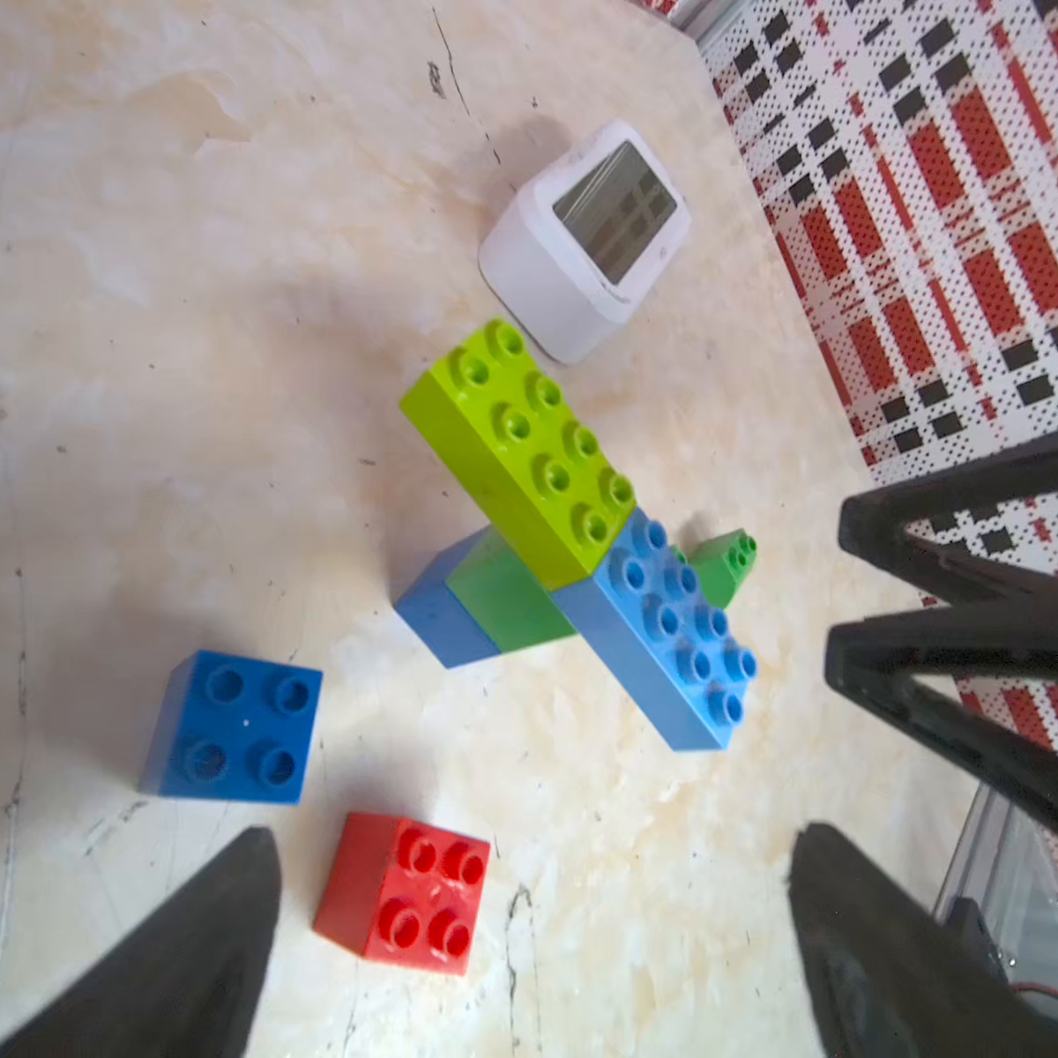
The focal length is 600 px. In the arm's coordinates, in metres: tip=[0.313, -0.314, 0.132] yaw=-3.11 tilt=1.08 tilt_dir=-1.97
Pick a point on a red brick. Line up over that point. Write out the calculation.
Red brick: at (401, 894)
Spot straight below the gripper: (291, 850)
Error right in the image ≈ 0.019 m
Error up in the image ≈ -0.010 m
Image right, in the arm's axes = (cos(yaw), sin(yaw)) = (cos(-3.11), sin(-3.11)) = (-1.000, -0.032)
Image up, in the arm's axes = (-sin(yaw), cos(yaw)) = (0.032, -1.000)
Move = error right · image right + error up · image up = 0.019 · (-1.000, -0.032) + (-0.010) · (0.032, -1.000) = (-0.019, 0.009) m
Goal = tip + move = (0.313, -0.314) + (-0.019, 0.009) = (0.294, -0.305) m
Length of the move = √((-0.019)² + 0.009²) = 0.021 m
Lined up already (within 0.02 m)? 0.021 ≥ 0.02, so no
